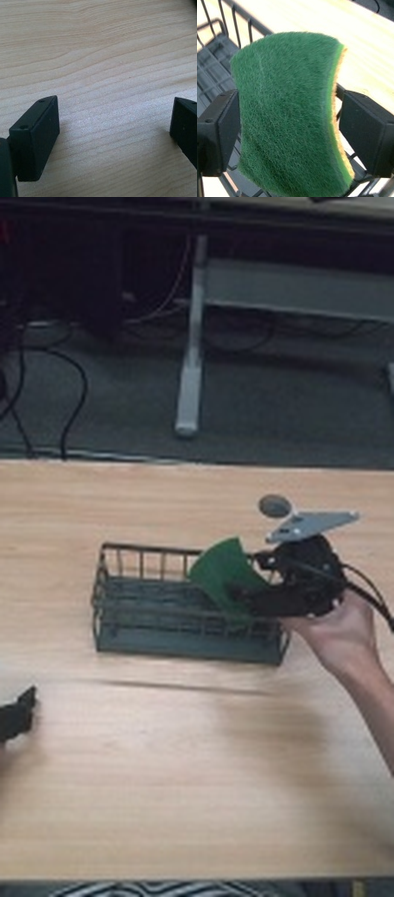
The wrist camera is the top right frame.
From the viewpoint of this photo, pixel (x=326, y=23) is 32.3 cm away.
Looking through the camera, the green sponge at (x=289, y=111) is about 10.9 cm away.
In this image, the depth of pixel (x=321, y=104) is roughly 9.9 cm.
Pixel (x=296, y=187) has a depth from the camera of 11.3 cm.
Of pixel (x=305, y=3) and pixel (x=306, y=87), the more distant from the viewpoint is pixel (x=305, y=3).
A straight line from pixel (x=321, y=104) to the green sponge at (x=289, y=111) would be 2.1 cm long.
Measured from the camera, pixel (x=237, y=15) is 31.8 cm away.
